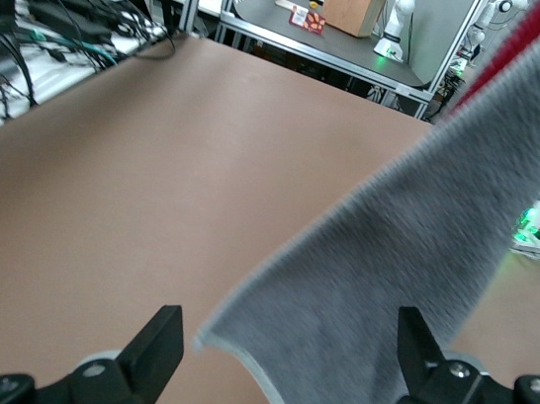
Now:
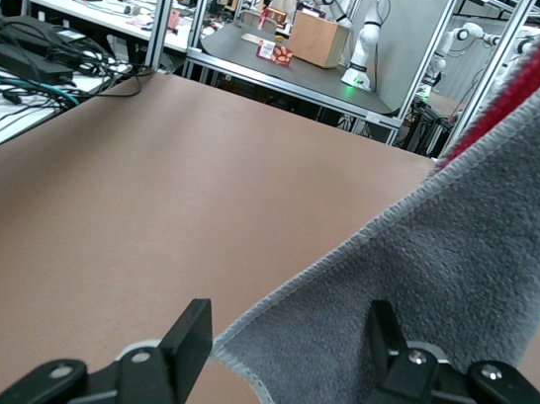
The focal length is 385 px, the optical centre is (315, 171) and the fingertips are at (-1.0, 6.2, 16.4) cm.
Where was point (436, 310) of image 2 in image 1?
[411, 263]
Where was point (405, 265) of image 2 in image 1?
[386, 226]
